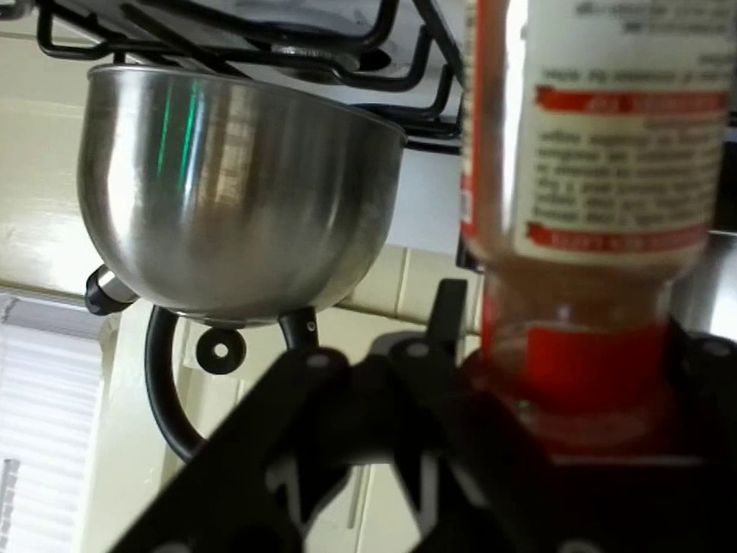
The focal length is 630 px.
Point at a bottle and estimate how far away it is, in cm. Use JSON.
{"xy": [604, 27], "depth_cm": 9.2}
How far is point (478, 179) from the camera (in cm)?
11.0
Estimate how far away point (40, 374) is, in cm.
87.8
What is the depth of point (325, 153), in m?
0.343
